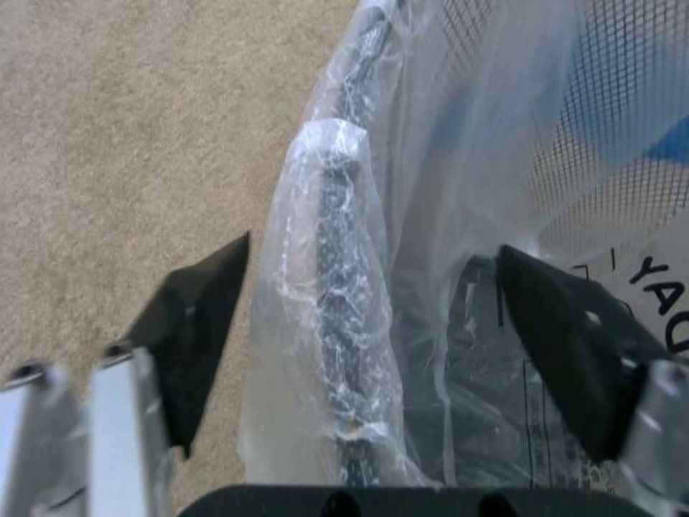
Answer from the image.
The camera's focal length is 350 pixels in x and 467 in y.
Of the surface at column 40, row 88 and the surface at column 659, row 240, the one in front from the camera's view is the surface at column 659, row 240.
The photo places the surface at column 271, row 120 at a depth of 39.1 cm.
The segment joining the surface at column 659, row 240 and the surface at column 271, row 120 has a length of 34.7 cm.
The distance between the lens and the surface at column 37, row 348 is 32.7 cm.
